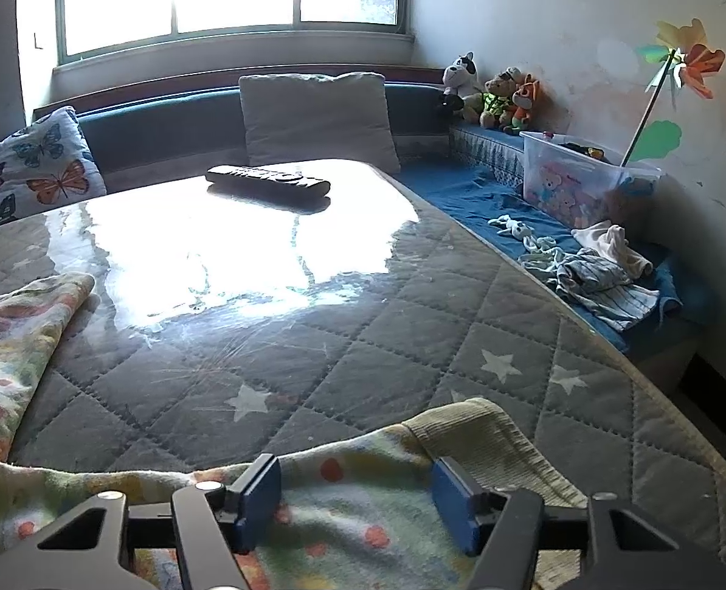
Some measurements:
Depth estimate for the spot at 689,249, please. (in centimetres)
about 112.8 centimetres
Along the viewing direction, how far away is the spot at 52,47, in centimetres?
about 181.0 centimetres
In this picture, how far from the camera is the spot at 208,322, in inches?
about 10.5 inches
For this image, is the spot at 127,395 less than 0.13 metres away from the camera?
no
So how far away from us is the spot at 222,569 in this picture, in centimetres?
about 5.8 centimetres
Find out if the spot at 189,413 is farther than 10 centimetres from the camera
yes
